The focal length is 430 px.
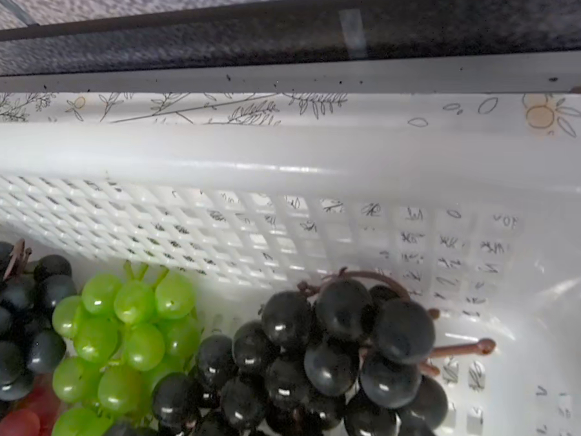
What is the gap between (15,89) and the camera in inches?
11.70

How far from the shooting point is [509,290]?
15.2cm

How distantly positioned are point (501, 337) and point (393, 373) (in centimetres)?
5.9

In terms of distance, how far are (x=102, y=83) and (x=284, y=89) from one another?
127 millimetres

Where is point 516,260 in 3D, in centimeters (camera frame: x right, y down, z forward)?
(6.5, 1.1, 13.2)

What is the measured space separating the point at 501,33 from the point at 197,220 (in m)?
0.176

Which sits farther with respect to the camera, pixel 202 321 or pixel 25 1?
pixel 25 1

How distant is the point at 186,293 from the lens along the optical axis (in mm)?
195

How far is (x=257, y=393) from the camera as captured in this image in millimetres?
164

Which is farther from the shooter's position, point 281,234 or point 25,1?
point 25,1

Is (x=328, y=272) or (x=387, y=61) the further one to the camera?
(x=387, y=61)

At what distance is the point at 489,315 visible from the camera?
0.174 metres

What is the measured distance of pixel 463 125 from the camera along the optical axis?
8.14 inches

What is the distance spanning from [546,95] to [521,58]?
0.077 ft

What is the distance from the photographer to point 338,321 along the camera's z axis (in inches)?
5.67

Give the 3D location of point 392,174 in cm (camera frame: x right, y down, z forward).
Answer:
(2.5, -1.0, 10.9)

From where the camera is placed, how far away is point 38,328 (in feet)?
0.651

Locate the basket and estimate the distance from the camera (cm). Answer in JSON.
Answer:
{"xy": [238, 155], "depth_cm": 12.0}
